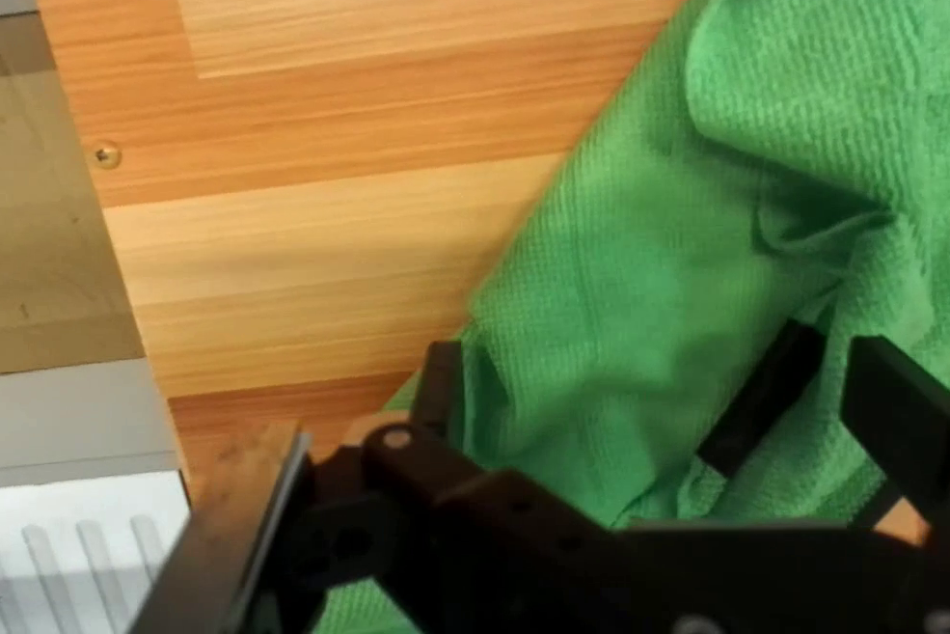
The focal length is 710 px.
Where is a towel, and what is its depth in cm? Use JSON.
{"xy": [784, 186], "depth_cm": 18.7}
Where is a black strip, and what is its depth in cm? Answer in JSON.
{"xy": [789, 365], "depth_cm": 19.7}
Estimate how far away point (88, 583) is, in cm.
24.2
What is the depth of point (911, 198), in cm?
17.3
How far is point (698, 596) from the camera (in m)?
0.074
